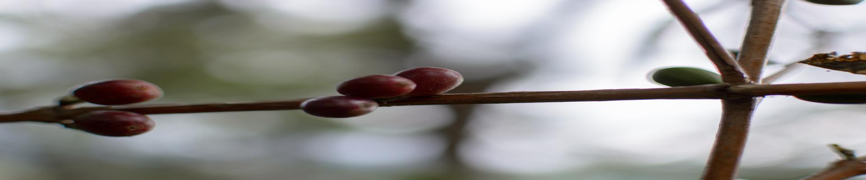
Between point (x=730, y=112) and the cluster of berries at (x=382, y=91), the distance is fifty-five millimetres.
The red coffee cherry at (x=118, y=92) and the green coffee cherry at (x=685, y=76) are ninety-eight millimetres apart.
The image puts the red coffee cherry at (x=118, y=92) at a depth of one hundred seventeen millimetres.
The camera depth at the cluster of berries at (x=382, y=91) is one hundred seven millimetres.
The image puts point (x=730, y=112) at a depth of one hundred seven millimetres.
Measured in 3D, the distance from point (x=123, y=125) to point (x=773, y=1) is one hundred thirteen millimetres.
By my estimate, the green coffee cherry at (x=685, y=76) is one hundred nineteen millimetres from the camera.
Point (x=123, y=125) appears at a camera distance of one hundred twelve millimetres.
